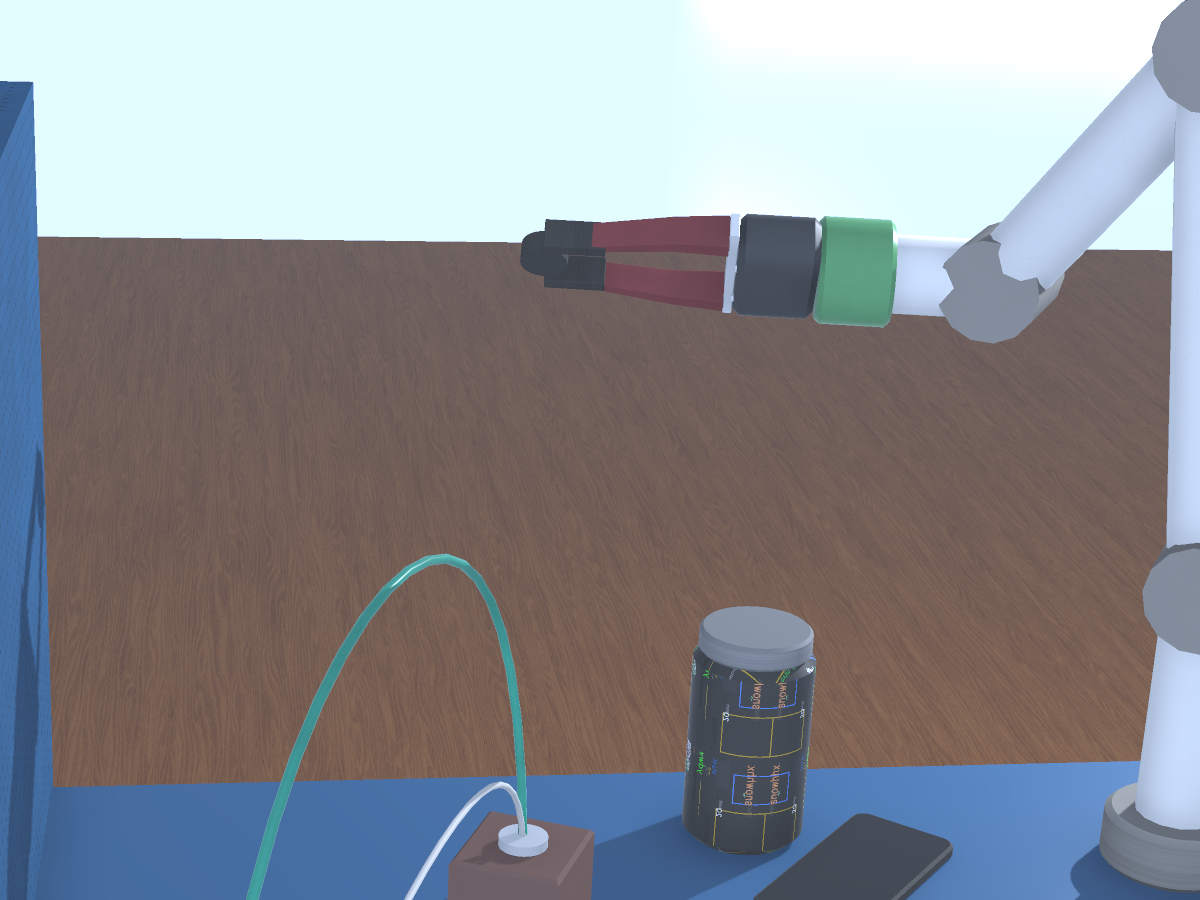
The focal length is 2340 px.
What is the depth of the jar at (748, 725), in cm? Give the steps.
True size: about 15.0 cm
Opposite edges: (737, 854), (759, 607)
Size in pixels = sqrt((759 - 737)^2 + (854 - 607)^2) = 248 px
Distance = focal length * true size / size in pixels = 2340 * 15.0 / 248 = 141.5 cm
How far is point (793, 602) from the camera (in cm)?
370.3
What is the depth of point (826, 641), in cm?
356.2
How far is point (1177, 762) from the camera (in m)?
1.392
